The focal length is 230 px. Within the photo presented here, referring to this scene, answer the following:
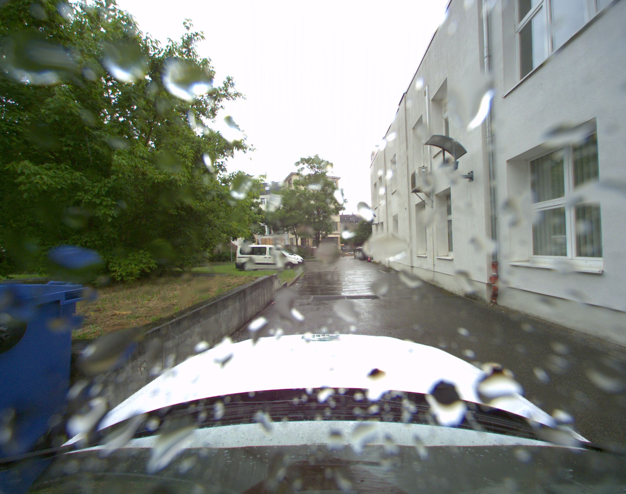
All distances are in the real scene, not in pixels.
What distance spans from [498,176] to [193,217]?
321 inches

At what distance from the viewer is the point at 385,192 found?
51.9 feet

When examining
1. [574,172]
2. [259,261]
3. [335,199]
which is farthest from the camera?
[335,199]

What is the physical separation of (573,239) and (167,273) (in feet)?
35.9

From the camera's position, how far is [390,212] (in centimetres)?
1493

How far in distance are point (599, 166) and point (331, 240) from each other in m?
61.2

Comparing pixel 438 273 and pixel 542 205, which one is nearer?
pixel 542 205

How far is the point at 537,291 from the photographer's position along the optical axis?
15.0 ft

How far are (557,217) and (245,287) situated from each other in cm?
657

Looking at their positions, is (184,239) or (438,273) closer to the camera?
(184,239)

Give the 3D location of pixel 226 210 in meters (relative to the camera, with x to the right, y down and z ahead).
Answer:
(-2.78, -1.06, 7.19)

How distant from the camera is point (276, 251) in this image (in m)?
16.2

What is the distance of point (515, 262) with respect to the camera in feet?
17.1

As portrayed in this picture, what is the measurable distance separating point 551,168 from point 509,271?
228cm

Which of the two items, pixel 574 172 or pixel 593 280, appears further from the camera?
pixel 574 172

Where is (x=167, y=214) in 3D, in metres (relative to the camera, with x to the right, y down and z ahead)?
(-4.21, -0.87, 6.59)

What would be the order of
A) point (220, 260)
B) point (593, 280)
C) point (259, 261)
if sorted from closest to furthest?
point (593, 280), point (259, 261), point (220, 260)

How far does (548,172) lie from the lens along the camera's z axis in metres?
4.99

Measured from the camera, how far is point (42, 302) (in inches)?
63.6

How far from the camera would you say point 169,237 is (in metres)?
7.44

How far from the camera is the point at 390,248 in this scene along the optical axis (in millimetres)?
15379

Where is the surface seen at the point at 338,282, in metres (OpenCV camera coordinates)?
(0.99, 1.66, 10.71)

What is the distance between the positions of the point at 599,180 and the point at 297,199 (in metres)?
33.0
